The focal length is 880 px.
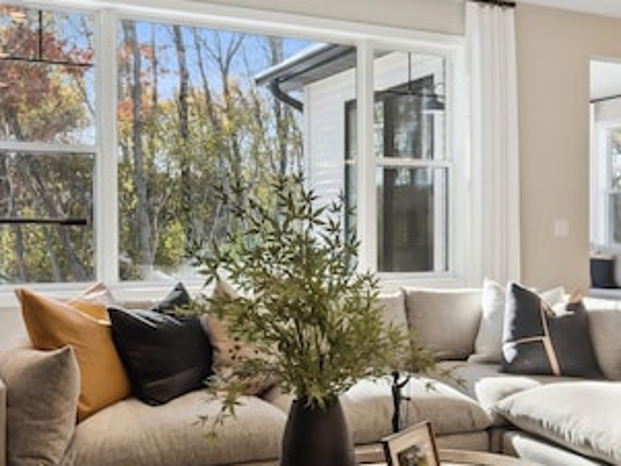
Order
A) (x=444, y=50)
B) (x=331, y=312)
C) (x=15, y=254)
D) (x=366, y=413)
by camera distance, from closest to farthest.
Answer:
(x=331, y=312) < (x=366, y=413) < (x=15, y=254) < (x=444, y=50)

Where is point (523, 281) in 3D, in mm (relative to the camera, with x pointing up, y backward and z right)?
(-320, -5674, 1398)

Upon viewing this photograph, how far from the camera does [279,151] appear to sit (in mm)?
5285

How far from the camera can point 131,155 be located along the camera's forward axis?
4977 millimetres

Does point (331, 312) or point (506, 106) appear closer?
point (331, 312)

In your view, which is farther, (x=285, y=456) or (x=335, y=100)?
(x=335, y=100)

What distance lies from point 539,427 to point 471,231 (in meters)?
2.53

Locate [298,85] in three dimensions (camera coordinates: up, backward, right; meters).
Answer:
(0.89, -5.39, -0.07)

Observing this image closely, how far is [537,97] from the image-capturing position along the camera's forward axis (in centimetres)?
570

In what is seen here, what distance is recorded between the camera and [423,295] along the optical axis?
4.29 meters

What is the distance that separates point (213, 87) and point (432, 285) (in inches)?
71.6

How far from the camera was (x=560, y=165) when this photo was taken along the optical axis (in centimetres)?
577

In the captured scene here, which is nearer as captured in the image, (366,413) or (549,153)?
(366,413)

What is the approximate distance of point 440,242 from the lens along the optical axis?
225 inches

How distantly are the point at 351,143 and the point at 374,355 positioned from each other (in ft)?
11.8

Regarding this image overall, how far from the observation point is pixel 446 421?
3329 mm

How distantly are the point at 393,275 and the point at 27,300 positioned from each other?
2796 mm

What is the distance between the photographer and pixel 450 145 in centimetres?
569

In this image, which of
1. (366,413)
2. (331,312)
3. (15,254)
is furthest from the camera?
(15,254)

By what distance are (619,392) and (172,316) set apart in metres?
1.71

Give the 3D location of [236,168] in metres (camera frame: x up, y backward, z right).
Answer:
(0.37, -5.18, -0.42)

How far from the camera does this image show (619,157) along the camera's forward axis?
369 inches

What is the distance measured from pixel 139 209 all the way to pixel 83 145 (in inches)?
17.4
